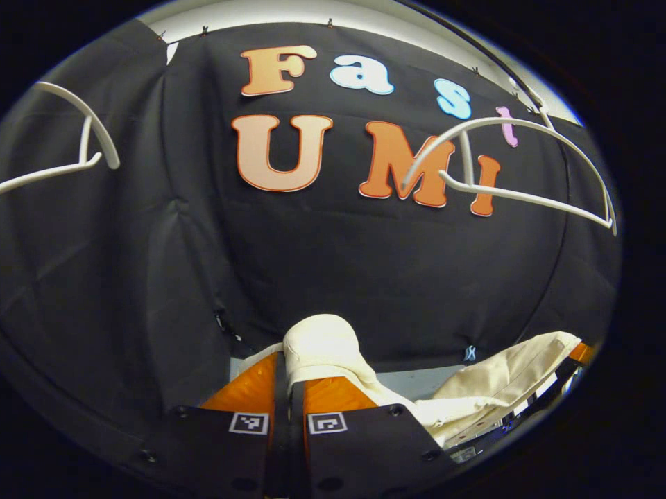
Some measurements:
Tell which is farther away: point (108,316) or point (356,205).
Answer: point (356,205)
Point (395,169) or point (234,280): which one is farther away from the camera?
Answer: point (234,280)
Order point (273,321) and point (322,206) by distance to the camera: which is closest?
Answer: point (322,206)
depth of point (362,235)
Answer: 0.844 meters
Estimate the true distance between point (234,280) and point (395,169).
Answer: 0.867 meters
